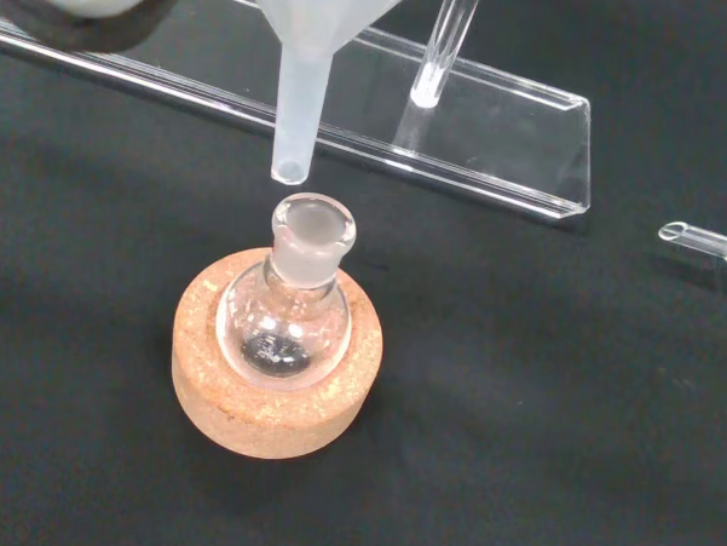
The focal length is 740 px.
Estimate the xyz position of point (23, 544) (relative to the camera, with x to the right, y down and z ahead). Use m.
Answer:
(-0.110, 0.088, 0.241)

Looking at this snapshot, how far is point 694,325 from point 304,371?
21.4 cm

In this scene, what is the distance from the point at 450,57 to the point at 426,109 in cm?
3.5

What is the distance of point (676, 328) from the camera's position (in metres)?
0.366

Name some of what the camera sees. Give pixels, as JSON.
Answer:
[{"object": "cork ring", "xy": [272, 396]}, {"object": "small clear round-bottom flask", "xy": [289, 314]}, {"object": "translucent white funnel", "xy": [310, 52]}]

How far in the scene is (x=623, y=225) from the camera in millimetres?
401

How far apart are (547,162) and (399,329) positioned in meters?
0.146

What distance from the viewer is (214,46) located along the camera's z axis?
1.317 feet

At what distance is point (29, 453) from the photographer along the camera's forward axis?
258 millimetres

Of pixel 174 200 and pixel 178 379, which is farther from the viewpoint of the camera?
pixel 174 200

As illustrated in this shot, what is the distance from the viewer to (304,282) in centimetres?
24.0

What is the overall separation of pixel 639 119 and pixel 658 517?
25.6 centimetres

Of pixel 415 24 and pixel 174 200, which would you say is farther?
pixel 415 24

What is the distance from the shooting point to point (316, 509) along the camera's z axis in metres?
0.271

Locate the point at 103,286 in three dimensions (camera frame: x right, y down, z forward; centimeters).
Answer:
(-10.6, 0.5, 30.3)

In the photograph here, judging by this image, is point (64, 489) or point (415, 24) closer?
point (64, 489)

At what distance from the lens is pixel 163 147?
354 mm

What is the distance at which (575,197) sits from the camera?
39.6 centimetres
